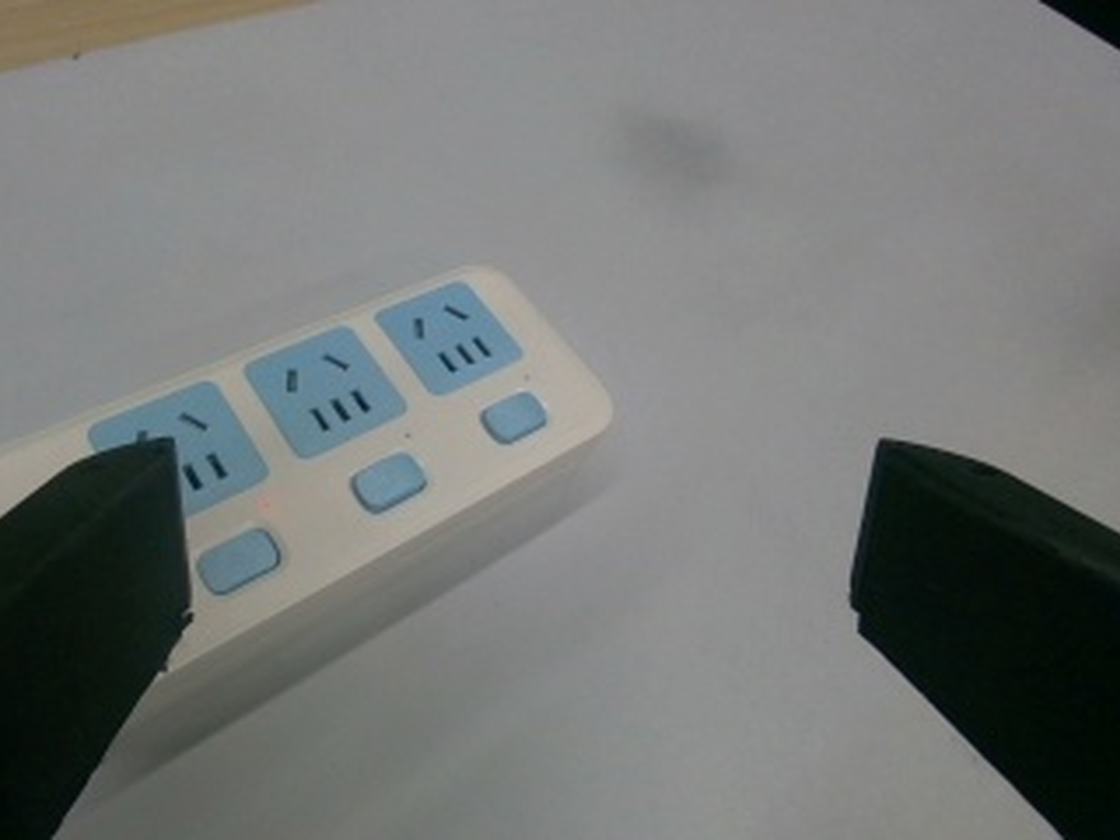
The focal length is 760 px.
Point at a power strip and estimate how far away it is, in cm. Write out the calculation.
Pixel: (365, 432)
Edges: (217, 366), (383, 608)
Size in pixels = sqrt((383 - 217)^2 + (608 - 366)^2) = 293 px
True size ≈ 8.1 cm
Depth = focal length * true size / size in pixels = 760 * 8.1 / 293 = 21.0 cm
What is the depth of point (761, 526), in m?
0.250
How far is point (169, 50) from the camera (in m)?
0.320
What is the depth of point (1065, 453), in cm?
29.5
